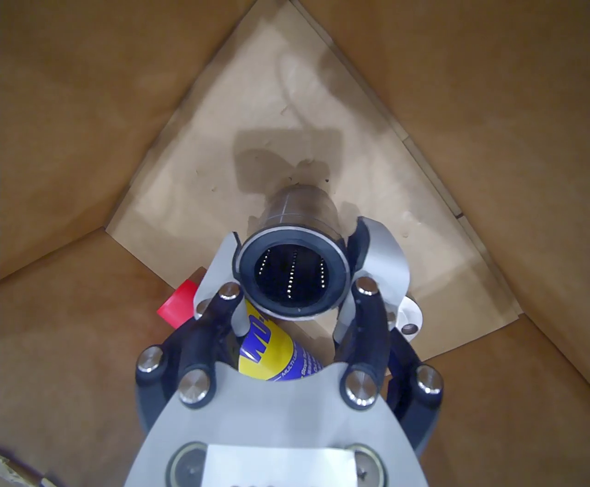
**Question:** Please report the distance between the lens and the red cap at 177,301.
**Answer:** About 0.153 metres.

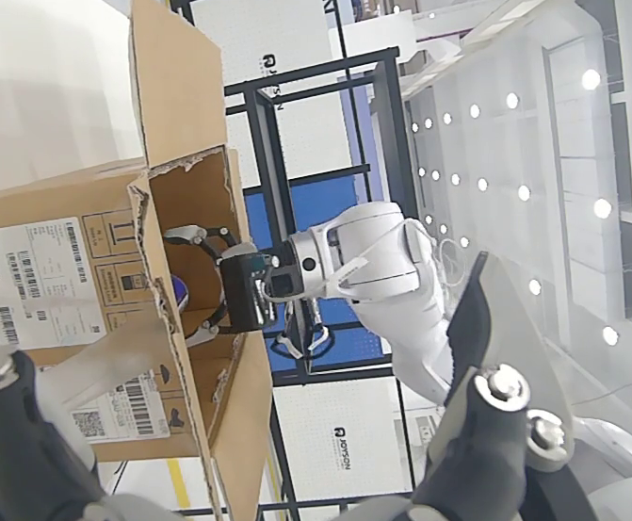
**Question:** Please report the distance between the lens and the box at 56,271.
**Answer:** About 0.319 metres.

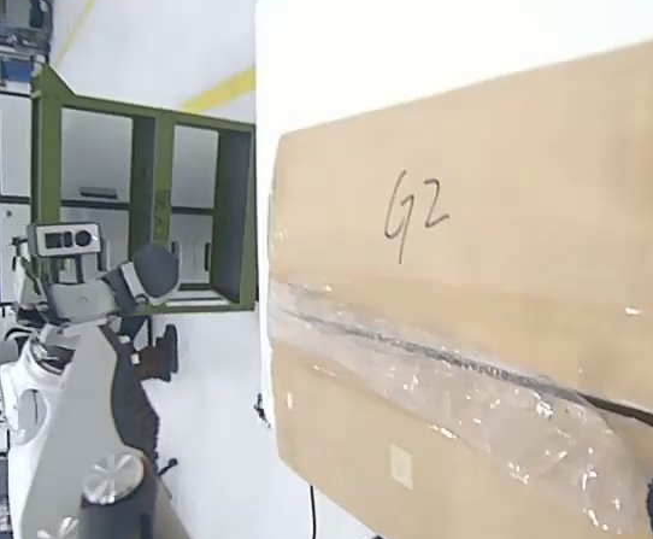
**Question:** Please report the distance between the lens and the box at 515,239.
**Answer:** About 0.221 metres.

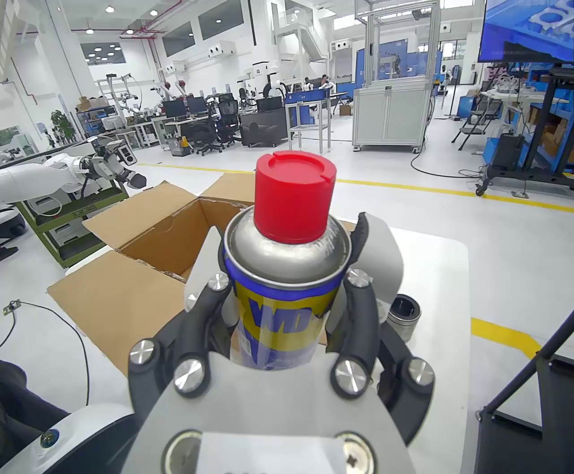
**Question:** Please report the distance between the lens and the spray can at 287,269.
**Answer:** About 0.084 metres.

